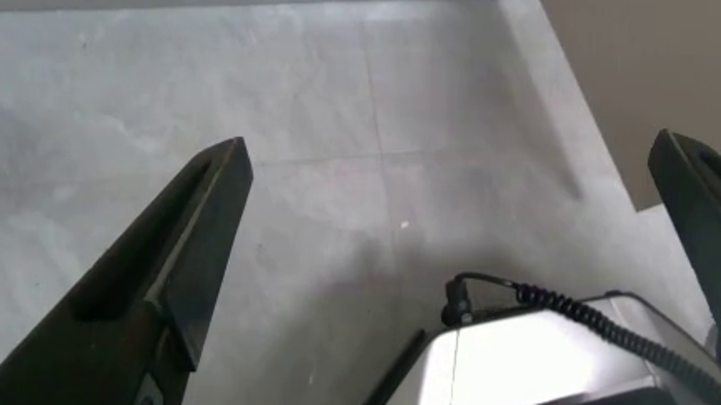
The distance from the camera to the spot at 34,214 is 76.9 centimeters.
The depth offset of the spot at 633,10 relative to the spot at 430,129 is -23.8 centimeters.
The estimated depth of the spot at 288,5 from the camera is 87.3 centimeters.
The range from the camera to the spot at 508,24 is 90.0 centimeters.
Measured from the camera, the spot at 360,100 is 84.7 centimeters away.
